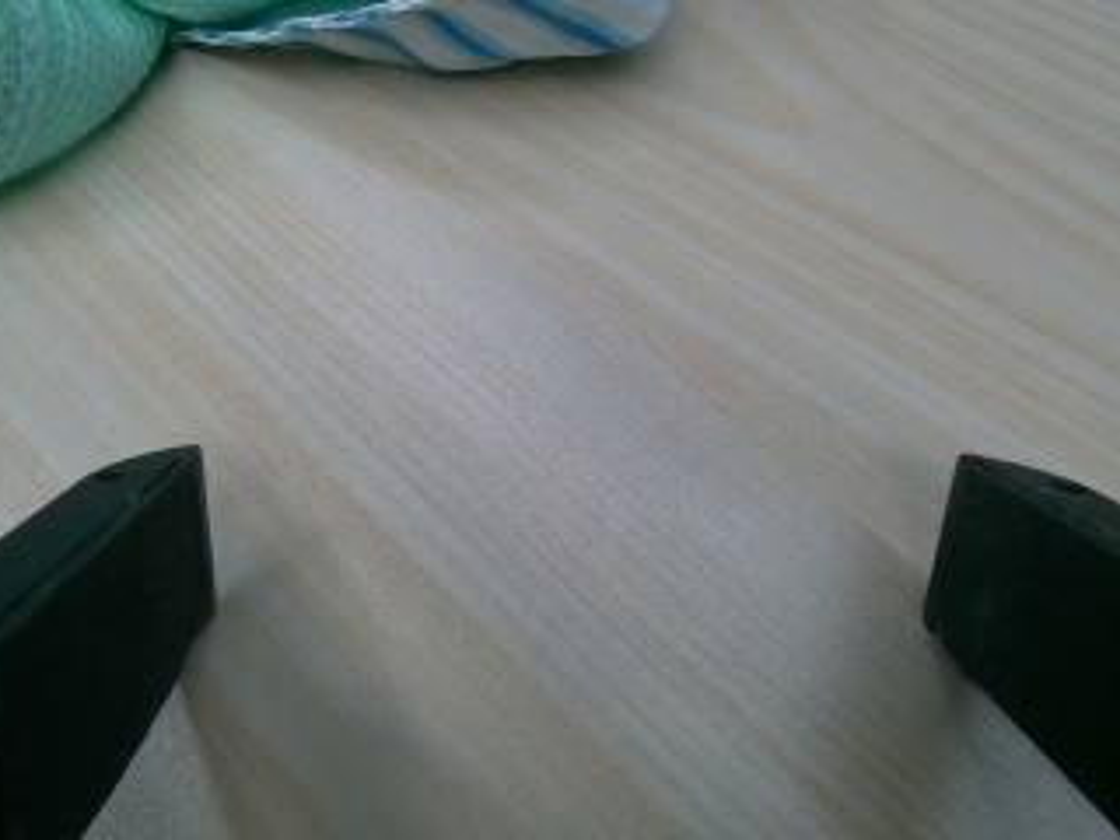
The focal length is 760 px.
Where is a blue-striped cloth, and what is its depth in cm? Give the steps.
Position in the image: (376, 40)
Edge pixels: (176, 35), (649, 35)
Size in pixels = 649 - 176 = 473 px
Actual size ≈ 8.8 cm
Depth = focal length * actual size / size in pixels = 760 * 8.8 / 473 = 14.1 cm
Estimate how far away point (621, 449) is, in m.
0.109
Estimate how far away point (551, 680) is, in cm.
9.4
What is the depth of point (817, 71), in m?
0.145
